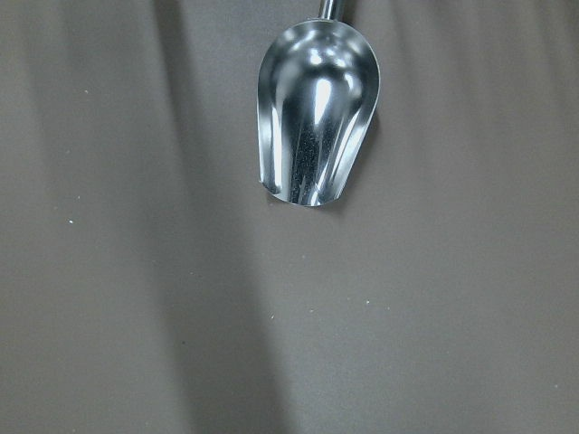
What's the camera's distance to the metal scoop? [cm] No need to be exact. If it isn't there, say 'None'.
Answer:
34 cm.
